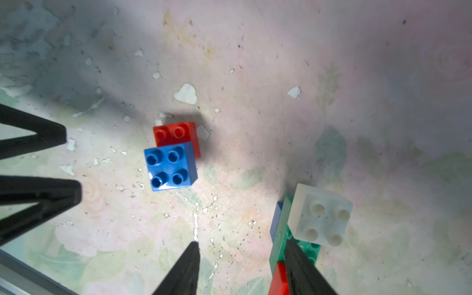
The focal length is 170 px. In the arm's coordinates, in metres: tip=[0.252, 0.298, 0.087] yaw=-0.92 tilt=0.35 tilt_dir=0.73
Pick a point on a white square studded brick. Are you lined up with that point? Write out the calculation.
White square studded brick: at (320, 211)
Going straight down, the gripper lands at: (241, 196)
Gap right in the picture: about 0.052 m
Gap up in the picture: about 0.015 m (as if seen from straight overhead; perspective puts the point's pixel below the landing spot)
Picture right, in the arm's axes = (cos(yaw), sin(yaw)) = (cos(-0.92), sin(-0.92)) = (0.606, -0.796)
Picture up, in the arm's axes = (-sin(yaw), cos(yaw)) = (0.796, 0.606)
Move = gap right * picture right + gap up * picture up = 0.052 * (0.606, -0.796) + 0.015 * (0.796, 0.606) = (0.043, -0.032) m
New position = tip + move = (0.252, 0.298) + (0.043, -0.032) = (0.295, 0.266) m
Distance to move = sqrt(0.043^2 + (-0.032)^2) = 0.054 m
Lined up (within 0.02 m)? 0.054 >= 0.02, so no
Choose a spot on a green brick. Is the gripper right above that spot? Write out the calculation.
Green brick: at (310, 248)
Going straight down, the gripper lands at: (241, 196)
Gap right in the picture: about 0.056 m
Gap up in the picture: about -0.024 m
Picture right, in the arm's axes = (cos(yaw), sin(yaw)) = (cos(-0.92), sin(-0.92)) = (0.606, -0.796)
Picture up, in the arm's axes = (-sin(yaw), cos(yaw)) = (0.796, 0.606)
Move = gap right * picture right + gap up * picture up = 0.056 * (0.606, -0.796) + (-0.024) * (0.796, 0.606) = (0.015, -0.059) m
New position = tip + move = (0.252, 0.298) + (0.015, -0.059) = (0.267, 0.239) m
Distance to move = sqrt(0.015^2 + (-0.059)^2) = 0.061 m
Lined up (within 0.02 m)? 0.061 >= 0.02, so no
